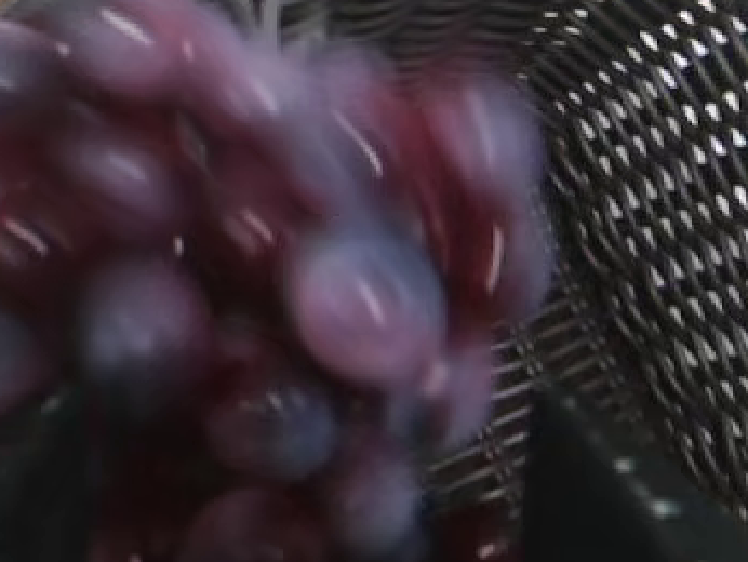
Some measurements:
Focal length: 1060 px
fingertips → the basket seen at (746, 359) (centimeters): 17
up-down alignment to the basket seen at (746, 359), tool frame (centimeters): 6 down
